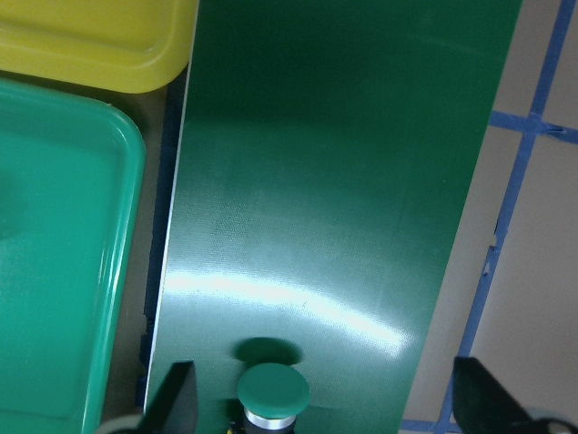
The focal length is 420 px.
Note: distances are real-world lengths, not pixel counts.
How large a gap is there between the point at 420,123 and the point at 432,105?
0.40 inches

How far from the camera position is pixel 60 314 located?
286mm

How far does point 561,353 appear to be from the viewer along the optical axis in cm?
34.0

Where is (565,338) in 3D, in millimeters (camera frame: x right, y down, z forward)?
(222, 97, 337)

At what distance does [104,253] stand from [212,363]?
0.109 metres

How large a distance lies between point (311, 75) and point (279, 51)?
0.061 ft

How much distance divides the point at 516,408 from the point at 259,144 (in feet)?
0.485

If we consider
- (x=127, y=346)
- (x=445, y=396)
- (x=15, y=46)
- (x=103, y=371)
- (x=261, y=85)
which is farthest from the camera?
(x=445, y=396)

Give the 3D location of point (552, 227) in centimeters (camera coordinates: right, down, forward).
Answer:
(19.5, 0.7, 31.1)

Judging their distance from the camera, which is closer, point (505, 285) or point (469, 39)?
point (469, 39)

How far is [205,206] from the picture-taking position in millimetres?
210

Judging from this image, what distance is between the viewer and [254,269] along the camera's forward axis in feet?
0.724

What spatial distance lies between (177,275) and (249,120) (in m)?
0.087

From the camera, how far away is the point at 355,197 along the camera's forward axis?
0.216m

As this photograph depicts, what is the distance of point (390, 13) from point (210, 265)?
15.0 centimetres

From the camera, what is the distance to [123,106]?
259 millimetres

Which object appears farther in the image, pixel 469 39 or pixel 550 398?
pixel 550 398

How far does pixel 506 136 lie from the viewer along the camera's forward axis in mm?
290

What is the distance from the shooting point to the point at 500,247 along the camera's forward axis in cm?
31.0

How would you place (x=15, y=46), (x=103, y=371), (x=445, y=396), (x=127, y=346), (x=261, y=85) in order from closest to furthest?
(x=261, y=85), (x=15, y=46), (x=103, y=371), (x=127, y=346), (x=445, y=396)

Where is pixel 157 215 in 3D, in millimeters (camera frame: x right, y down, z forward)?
(-87, -1, 279)

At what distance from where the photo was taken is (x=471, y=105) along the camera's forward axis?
208 mm

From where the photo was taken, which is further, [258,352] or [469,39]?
[258,352]
